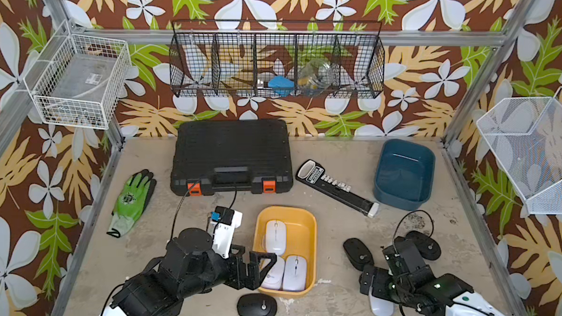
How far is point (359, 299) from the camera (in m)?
0.877
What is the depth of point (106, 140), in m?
1.212
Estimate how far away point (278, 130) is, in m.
1.170
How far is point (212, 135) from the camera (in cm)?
116.3
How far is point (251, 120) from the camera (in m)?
1.201
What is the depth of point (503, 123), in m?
0.988
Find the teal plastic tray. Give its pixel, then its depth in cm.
(406, 168), 116.7 cm
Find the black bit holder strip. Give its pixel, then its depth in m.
(310, 171), 1.120 m
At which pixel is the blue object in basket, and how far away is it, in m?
(281, 86), 0.950 m
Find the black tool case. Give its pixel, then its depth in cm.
(214, 156), 110.2 cm
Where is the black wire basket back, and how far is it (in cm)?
(300, 60), 98.3 cm
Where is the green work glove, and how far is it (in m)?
(134, 197), 1.049 m
